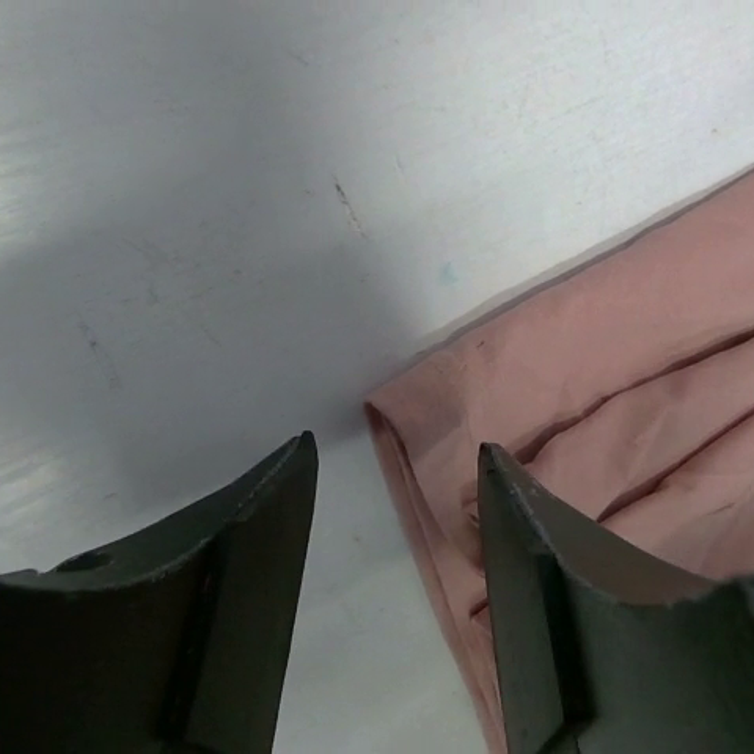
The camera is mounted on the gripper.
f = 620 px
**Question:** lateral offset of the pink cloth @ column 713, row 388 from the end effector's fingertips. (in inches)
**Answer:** Right 4.5 in.

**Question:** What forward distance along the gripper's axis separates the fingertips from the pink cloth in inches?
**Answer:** 2.4 in.

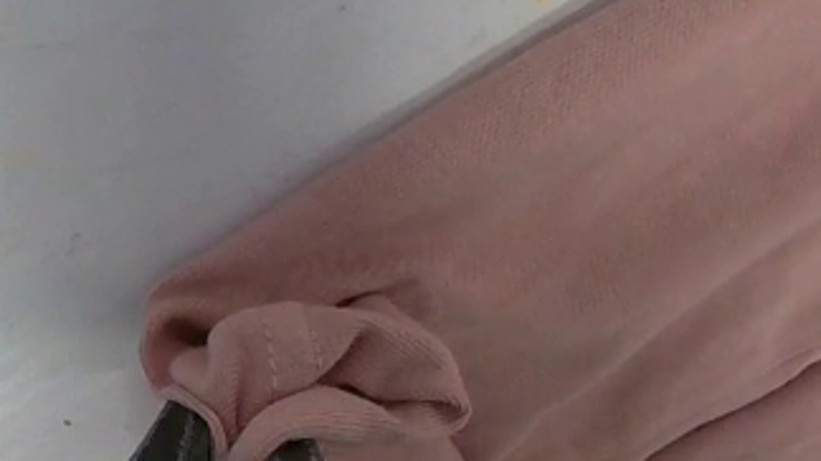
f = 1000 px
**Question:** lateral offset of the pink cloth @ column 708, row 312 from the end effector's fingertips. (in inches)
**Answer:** Right 3.2 in.

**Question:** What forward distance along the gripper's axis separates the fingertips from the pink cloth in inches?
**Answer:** 1.2 in.

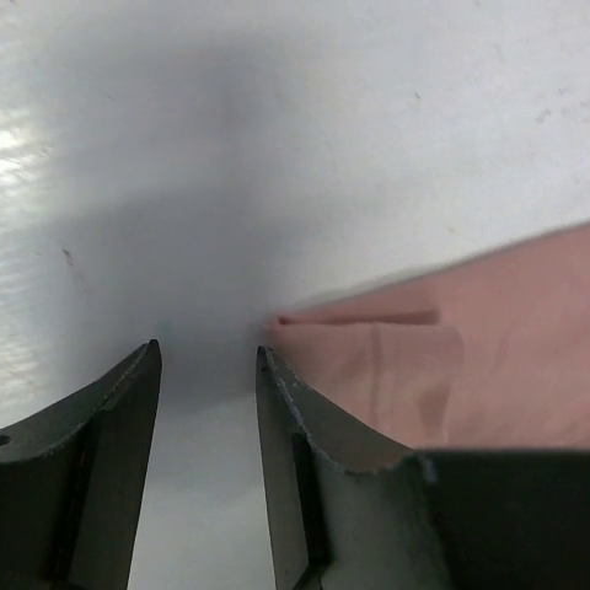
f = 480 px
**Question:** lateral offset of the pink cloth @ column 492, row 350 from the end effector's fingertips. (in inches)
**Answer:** Right 4.4 in.

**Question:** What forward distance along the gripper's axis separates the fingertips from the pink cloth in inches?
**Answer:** 0.9 in.

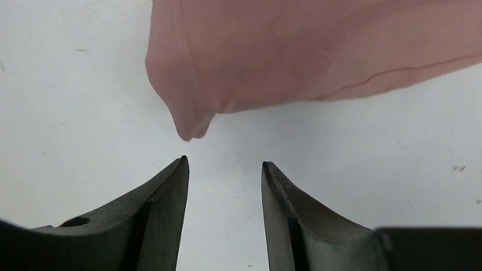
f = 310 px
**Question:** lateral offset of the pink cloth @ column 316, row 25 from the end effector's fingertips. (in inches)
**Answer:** Right 2.0 in.

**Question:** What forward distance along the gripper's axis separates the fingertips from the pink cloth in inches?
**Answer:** 3.0 in.

